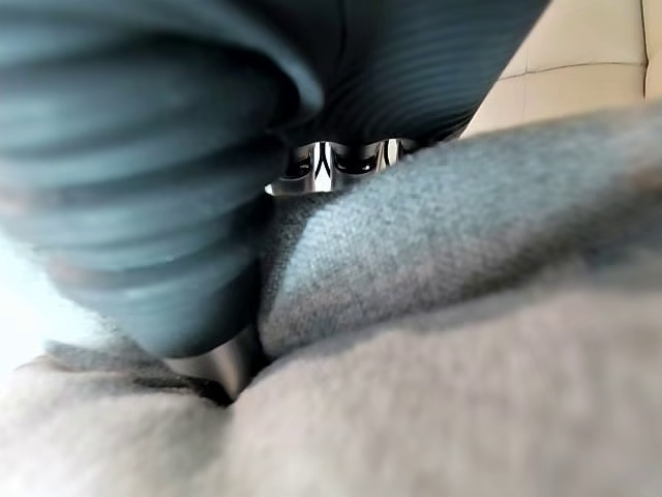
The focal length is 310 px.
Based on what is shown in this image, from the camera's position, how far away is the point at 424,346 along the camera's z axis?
0.173ft

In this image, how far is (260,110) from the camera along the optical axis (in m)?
0.04

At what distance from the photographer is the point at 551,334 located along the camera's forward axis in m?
0.04

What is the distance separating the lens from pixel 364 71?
52 mm

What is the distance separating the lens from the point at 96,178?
0.125 ft

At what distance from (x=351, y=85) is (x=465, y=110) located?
0.03 metres

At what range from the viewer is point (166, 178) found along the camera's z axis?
0.04 meters

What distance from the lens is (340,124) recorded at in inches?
2.40

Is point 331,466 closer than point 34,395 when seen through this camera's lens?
Yes

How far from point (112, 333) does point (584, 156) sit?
0.312ft

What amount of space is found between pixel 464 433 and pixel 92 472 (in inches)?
2.47

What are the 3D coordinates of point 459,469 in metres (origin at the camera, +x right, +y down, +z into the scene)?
(0.018, 0.027, 0.041)

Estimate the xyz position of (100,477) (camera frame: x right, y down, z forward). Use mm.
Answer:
(-39, 38, 55)

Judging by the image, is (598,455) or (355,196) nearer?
(598,455)

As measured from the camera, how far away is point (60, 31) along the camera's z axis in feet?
0.09

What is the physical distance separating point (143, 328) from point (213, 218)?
2.5 cm

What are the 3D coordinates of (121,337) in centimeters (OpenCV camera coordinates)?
(-4.4, 1.7, 6.9)

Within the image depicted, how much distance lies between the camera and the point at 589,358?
4.1cm

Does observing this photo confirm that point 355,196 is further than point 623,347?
Yes
